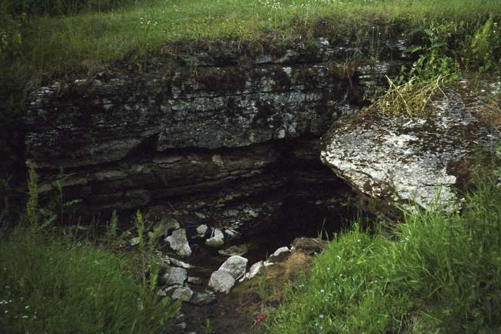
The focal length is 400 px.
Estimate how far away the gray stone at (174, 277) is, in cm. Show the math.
Endpoints: (160, 277), (187, 277)
Actual span ≈ 27.0 cm
Span in the image = 187 − 160 = 27 px
Distance from the camera = focal length × actual span ÷ span in the image = 400 × 27.0 ÷ 27 = 400.0 cm
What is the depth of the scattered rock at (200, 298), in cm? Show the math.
Endpoints: (190, 298), (215, 298)
Actual span ≈ 24.0 cm
Span in the image = 215 − 190 = 25 px
Distance from the camera = focal length × actual span ÷ span in the image = 400 × 24.0 ÷ 25 = 384.0 cm
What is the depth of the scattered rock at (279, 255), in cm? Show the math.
Endpoints: (270, 262), (287, 246)
Actual span ≈ 25.1 cm
Span in the image = √((287 − 270)² + (262 − 246)²) = 23 px
Distance from the camera = focal length × actual span ÷ span in the image = 400 × 25.1 ÷ 23 = 436.5 cm
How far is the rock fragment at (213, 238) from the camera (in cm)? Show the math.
Endpoints: (205, 240), (224, 240)
Actual span ≈ 23.6 cm
Span in the image = 224 − 205 = 19 px
Distance from the camera = focal length × actual span ÷ span in the image = 400 × 23.6 ÷ 19 = 496.8 cm
